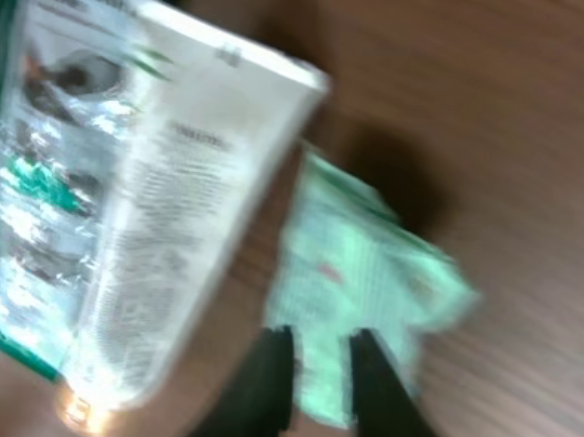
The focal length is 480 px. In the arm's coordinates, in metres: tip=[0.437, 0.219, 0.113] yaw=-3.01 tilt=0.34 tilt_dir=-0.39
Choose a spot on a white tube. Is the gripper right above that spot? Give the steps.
White tube: pixel (229, 97)
Where the gripper would land: (385, 211)
Error right in the image ≈ -0.063 m
Error up in the image ≈ 0.041 m
Image right, in the arm's axes = (cos(yaw), sin(yaw)) = (cos(-3.01), sin(-3.01)) = (-0.991, -0.131)
Image up, in the arm's axes = (-sin(yaw), cos(yaw)) = (0.131, -0.991)
Move = error right × image right + error up × image up = -0.063 × (-0.991, -0.131) + 0.041 × (0.131, -0.991) = (0.068, -0.032) m
Target = tip + move = (0.437, 0.219) + (0.068, -0.032) = (0.505, 0.187) m
Length of the move = √(0.068² + (-0.032)²) = 0.075 m
Lined up (within 0.02 m)? 0.075 ≥ 0.02, so no
